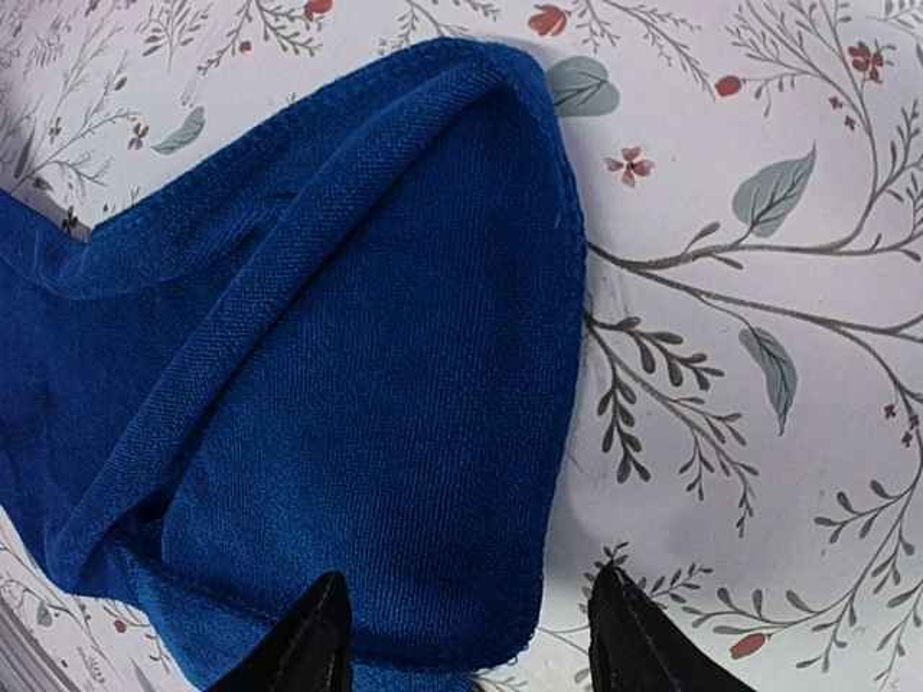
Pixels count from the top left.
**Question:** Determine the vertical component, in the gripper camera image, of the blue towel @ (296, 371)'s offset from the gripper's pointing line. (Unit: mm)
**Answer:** 31 up

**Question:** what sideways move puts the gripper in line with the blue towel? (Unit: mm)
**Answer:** 43 to the left

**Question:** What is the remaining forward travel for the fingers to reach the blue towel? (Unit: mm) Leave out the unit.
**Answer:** 41

